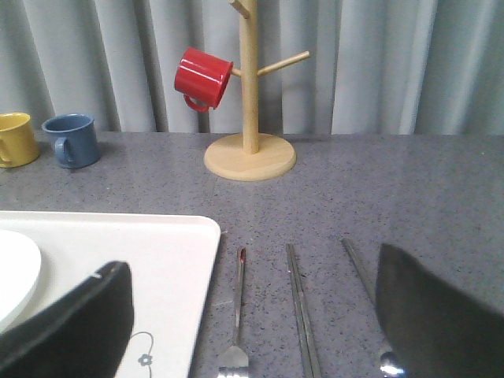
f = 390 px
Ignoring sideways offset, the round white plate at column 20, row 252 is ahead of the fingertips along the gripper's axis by 0.274 metres.
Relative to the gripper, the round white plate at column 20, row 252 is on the left.
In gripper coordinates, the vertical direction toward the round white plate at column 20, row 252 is down.
